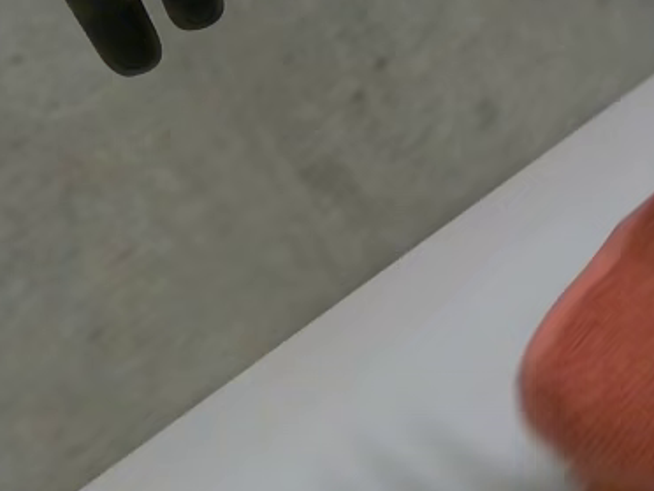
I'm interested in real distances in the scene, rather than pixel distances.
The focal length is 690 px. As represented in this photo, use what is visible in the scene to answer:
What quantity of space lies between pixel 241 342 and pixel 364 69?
27.8cm

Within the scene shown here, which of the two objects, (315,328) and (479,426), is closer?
(479,426)

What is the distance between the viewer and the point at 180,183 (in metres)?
0.611

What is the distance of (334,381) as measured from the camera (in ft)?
1.693

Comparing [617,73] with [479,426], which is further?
[617,73]

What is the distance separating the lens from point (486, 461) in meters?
0.347

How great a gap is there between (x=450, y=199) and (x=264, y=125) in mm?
200

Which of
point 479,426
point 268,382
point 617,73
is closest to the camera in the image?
point 479,426

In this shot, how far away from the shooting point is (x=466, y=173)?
0.691 metres

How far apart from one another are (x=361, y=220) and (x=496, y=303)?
0.204 m

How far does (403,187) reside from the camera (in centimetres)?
67.2

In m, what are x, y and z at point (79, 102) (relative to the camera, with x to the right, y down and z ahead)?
(-0.201, -0.117, 0.583)

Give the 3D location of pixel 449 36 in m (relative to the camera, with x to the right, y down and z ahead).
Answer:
(0.123, -0.210, 0.676)

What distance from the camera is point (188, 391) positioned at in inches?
24.52

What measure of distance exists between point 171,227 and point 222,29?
0.180m

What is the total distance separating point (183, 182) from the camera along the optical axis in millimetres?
611

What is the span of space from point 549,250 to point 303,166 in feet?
0.789

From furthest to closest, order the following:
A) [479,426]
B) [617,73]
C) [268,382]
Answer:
[617,73] → [268,382] → [479,426]

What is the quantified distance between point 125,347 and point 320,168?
0.759ft

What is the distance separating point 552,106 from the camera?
0.716 m

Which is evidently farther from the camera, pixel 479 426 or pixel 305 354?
pixel 305 354

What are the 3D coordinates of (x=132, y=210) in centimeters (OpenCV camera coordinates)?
(-16.2, -3.0, 60.1)

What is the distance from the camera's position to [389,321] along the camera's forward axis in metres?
0.555
